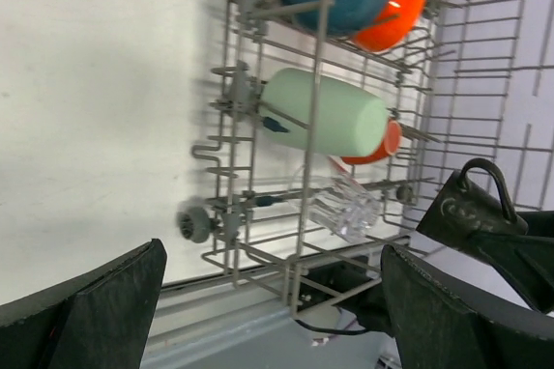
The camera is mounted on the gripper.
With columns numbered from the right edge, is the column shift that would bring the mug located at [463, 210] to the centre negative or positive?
positive
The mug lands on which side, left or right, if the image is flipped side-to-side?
left
